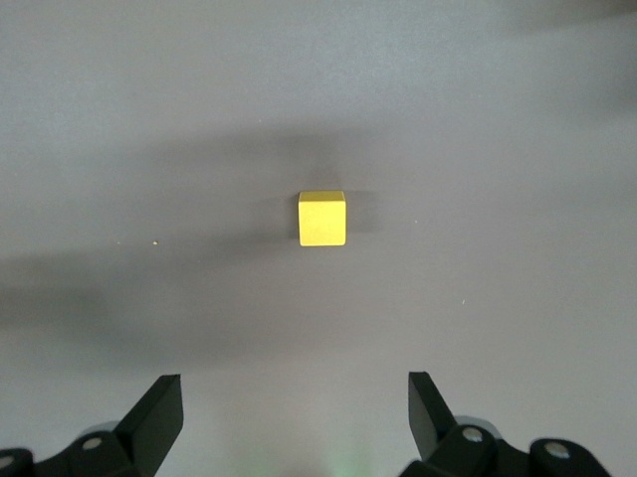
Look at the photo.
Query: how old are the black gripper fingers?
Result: Can't tell their age from a photo.
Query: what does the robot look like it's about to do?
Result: Probably pick up the yellow block
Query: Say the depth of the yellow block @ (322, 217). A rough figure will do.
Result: Depth: 0.41 metres.
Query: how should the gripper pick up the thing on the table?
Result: Center the open fingers over it, lower straight down and close gently on two opposite sides.
